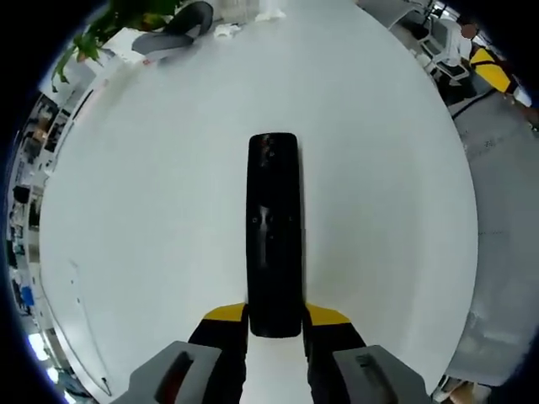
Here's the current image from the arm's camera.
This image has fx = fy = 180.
Operator: Using the camera axes x right, y down, z forward, what are the x, y, z coordinates of the long black remote control in millimetres?
Robot: (-3, 9, 106)
